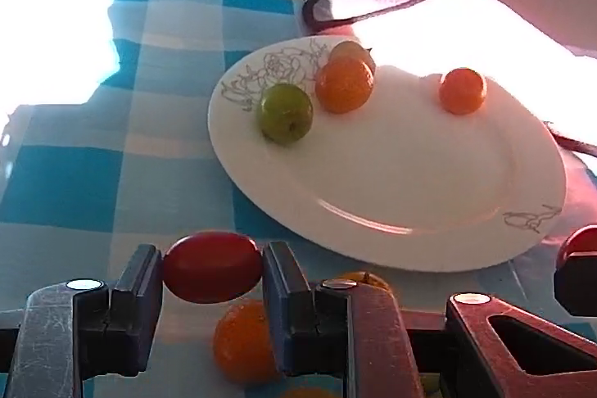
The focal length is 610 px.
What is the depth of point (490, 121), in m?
0.35
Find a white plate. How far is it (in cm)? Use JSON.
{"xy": [400, 183], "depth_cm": 30.4}
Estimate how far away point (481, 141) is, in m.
0.34
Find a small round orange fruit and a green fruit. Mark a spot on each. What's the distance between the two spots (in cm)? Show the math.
Small round orange fruit: at (345, 83), depth ~ 33.8 cm
Green fruit: at (287, 109), depth ~ 31.2 cm
Gap in the image plane ~ 3.9 cm
Depth gap = 33.8 - 31.2 = 2.6 cm
Straight-line distance = sqrt(gap in the image plane**2 + depth gap**2) = sqrt(3.9**2 + 2.6**2) = 4.7 cm
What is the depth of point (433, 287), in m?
0.25
